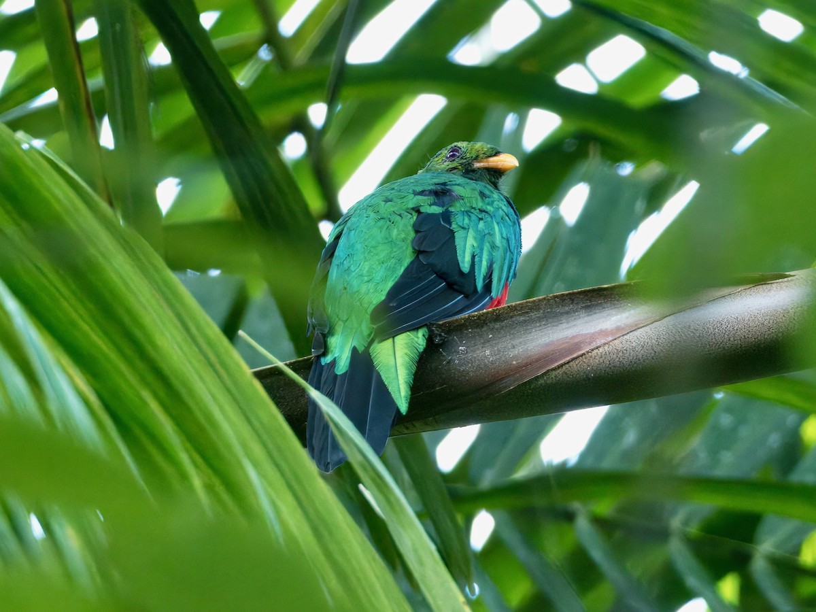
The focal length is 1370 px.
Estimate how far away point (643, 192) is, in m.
1.096
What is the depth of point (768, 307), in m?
0.677
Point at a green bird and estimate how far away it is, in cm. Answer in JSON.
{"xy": [404, 284], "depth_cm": 103.1}
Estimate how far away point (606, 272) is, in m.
1.063
